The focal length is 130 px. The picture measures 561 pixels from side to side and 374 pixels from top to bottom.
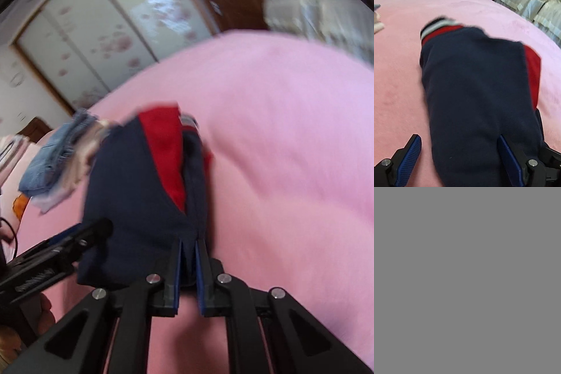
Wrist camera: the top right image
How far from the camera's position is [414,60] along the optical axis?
194 millimetres

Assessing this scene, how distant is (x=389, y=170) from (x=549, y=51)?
510 mm

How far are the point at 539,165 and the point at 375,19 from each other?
43.7 centimetres

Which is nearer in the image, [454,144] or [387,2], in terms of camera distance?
[454,144]

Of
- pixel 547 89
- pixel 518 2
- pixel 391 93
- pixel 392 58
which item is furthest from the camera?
pixel 518 2

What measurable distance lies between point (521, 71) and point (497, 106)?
0.053 metres

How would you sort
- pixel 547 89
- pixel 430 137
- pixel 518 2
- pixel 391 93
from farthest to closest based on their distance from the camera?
1. pixel 518 2
2. pixel 547 89
3. pixel 391 93
4. pixel 430 137

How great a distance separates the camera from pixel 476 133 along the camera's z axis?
0.098 m

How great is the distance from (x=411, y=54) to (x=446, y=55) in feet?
0.366

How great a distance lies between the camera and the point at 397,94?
0.478ft

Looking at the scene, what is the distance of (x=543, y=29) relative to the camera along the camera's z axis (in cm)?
93.5

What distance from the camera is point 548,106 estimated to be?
204 millimetres

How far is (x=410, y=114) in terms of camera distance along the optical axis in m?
0.133

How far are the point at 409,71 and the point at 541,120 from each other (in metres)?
0.210

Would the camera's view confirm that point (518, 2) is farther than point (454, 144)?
Yes

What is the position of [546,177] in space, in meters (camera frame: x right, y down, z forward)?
(0.052, 0.051, 0.058)

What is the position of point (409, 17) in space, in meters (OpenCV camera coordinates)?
(-0.177, -0.244, 0.330)

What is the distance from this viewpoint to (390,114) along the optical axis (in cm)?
12.7

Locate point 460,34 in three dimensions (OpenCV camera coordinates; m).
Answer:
(-0.007, -0.073, 0.148)

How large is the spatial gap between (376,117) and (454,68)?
4.04 inches

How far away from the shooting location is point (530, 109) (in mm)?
122

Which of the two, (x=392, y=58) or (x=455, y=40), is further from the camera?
(x=392, y=58)

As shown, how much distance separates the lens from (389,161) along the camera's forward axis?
0.208ft
